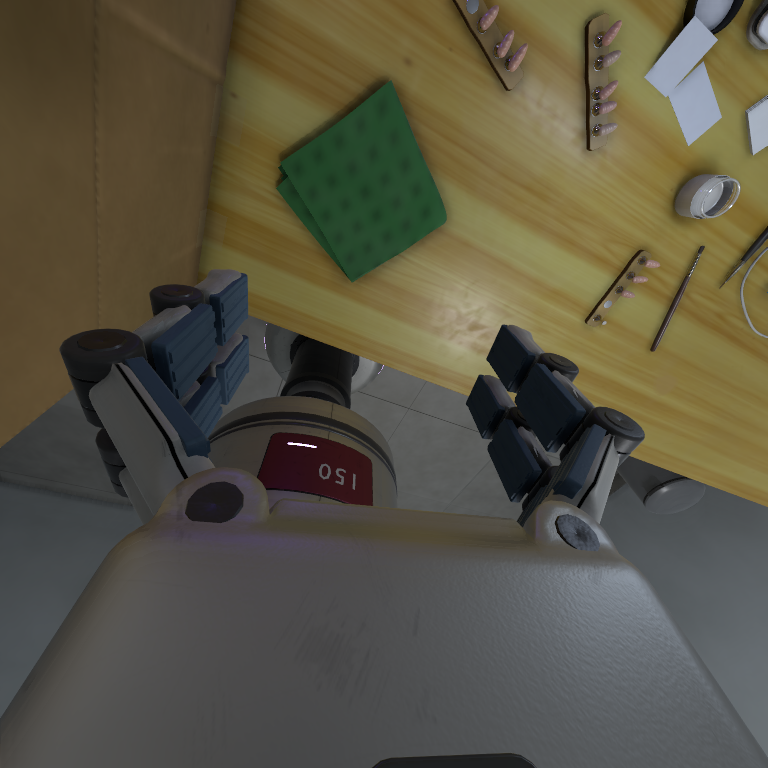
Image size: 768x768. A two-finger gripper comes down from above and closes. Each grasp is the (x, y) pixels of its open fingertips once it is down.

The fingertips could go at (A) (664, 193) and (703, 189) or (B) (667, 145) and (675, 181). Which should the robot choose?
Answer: A

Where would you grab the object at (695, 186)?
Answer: [[668, 218], [706, 167]]

